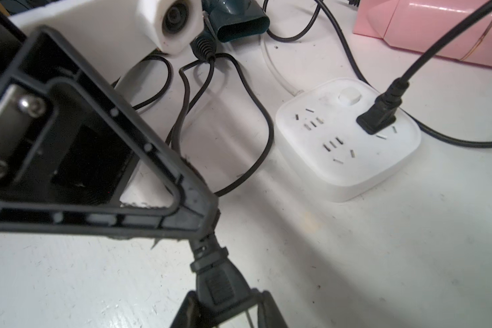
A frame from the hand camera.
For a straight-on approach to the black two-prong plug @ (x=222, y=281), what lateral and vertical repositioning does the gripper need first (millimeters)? left 3mm; up 14mm
